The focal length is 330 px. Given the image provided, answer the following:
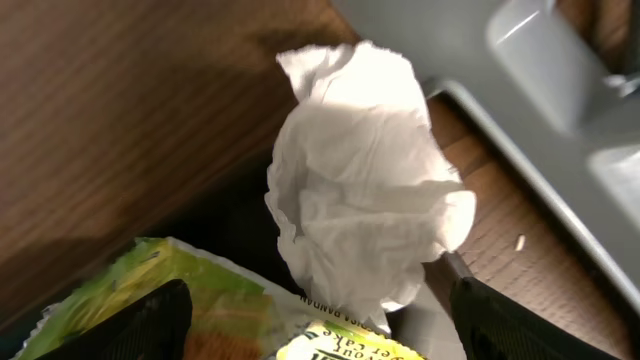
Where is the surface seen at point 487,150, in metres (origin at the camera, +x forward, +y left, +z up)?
(0.138, -0.071, 0.013)

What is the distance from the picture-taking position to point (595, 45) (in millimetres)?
131

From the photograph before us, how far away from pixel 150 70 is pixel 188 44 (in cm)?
2.0

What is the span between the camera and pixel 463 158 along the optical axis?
13.9 centimetres

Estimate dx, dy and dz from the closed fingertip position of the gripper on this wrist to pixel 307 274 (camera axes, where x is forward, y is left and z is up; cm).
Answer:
(1.7, 0.4, 0.1)

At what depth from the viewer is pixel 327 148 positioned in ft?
0.34

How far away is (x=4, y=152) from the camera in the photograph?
0.14 m

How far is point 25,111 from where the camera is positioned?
143 mm

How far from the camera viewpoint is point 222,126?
5.55 inches

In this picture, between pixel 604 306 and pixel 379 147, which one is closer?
pixel 379 147

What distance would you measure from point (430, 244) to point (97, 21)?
0.17 meters

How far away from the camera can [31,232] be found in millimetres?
141

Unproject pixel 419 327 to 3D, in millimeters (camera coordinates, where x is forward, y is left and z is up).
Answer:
(138, -41, -63)

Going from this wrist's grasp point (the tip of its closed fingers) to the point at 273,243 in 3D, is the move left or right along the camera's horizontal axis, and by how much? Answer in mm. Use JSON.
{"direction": "left", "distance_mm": 20}

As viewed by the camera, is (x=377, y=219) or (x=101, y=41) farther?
(x=101, y=41)

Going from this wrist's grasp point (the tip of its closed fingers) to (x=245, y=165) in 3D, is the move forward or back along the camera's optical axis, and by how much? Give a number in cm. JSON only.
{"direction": "forward", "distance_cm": 4.5}

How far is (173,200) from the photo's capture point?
0.14 m

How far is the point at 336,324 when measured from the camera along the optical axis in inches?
4.25

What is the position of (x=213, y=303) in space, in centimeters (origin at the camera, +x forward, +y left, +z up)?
(10.7, 3.6, -4.1)

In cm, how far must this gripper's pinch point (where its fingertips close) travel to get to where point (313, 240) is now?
1.9

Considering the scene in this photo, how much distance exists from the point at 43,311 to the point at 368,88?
0.16 metres

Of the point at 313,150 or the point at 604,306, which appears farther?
the point at 604,306

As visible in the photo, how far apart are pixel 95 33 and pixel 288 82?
89 millimetres

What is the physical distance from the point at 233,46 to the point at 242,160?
50 millimetres

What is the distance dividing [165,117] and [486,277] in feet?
0.51
